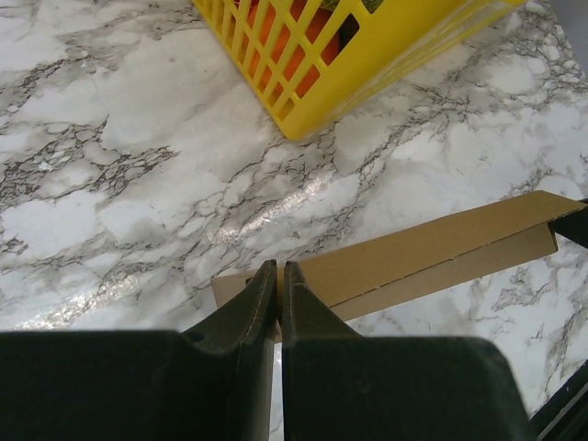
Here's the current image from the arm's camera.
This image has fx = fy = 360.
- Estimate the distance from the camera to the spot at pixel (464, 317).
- Estimated at 356 mm.
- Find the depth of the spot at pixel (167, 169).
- It's roughly 283 mm from the lens.
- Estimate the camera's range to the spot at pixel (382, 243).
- Roughly 202 mm.
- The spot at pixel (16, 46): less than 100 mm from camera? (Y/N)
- N.
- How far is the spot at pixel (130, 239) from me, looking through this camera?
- Roughly 266 mm from the viewpoint.
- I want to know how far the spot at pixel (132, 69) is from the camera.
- 287 mm or so.
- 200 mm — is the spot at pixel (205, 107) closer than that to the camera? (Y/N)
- N.
